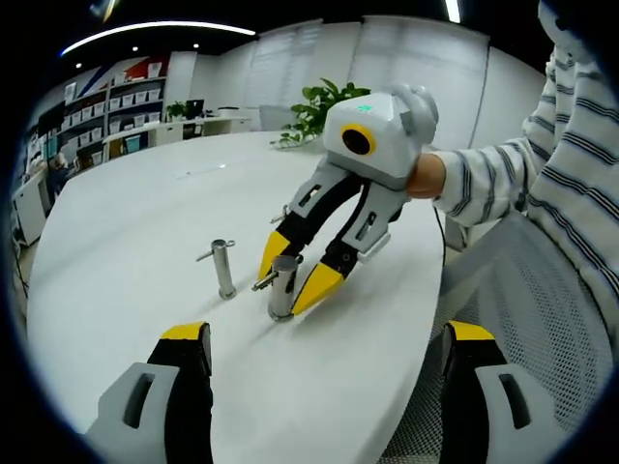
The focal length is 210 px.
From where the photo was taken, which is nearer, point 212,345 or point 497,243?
point 212,345

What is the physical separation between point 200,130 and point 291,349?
441.8 cm

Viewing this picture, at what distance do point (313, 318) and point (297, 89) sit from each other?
11.338 ft

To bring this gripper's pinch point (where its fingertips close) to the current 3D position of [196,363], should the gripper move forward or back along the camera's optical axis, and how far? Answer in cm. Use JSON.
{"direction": "back", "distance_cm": 5.5}

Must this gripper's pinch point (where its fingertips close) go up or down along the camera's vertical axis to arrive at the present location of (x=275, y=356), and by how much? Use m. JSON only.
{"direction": "down", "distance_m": 0.040}

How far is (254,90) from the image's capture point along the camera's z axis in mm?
3049

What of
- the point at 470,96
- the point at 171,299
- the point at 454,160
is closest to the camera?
the point at 171,299

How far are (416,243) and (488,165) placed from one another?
0.197m

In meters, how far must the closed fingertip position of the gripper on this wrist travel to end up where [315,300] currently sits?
0.039

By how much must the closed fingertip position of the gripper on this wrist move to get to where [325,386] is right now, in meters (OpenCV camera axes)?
(-0.001, 0.060, 0.017)

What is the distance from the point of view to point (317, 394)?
0.125m

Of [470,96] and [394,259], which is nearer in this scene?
[394,259]

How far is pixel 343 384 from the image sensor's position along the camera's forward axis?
0.135 meters

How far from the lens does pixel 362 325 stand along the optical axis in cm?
19.0

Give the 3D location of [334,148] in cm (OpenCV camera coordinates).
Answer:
(1.0, -7.2, 15.6)

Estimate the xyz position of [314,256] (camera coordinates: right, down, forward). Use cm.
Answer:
(-1.0, 2.5, 26.5)

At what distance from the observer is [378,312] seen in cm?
20.7

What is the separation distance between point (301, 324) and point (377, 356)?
7.8 cm

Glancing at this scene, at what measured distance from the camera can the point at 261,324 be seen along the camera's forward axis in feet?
0.557

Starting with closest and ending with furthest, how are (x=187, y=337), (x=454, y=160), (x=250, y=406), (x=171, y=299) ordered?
(x=187, y=337)
(x=250, y=406)
(x=171, y=299)
(x=454, y=160)

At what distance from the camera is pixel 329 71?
224.3 centimetres

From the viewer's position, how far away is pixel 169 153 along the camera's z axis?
0.584 meters

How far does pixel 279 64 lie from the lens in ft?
8.473

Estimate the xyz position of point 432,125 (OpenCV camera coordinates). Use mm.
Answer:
(79, -80, 115)

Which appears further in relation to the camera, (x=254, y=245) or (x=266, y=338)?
(x=254, y=245)

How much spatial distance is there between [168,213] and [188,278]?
0.556 ft

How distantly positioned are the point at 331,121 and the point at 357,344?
18.9cm
